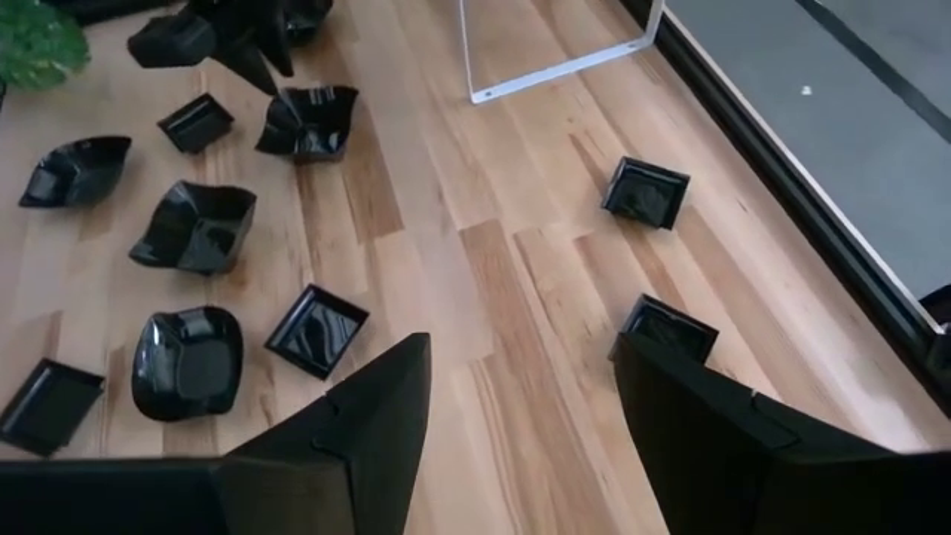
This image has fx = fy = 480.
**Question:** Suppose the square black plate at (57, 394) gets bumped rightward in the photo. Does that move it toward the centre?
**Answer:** yes

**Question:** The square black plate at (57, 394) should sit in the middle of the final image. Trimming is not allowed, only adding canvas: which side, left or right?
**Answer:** left

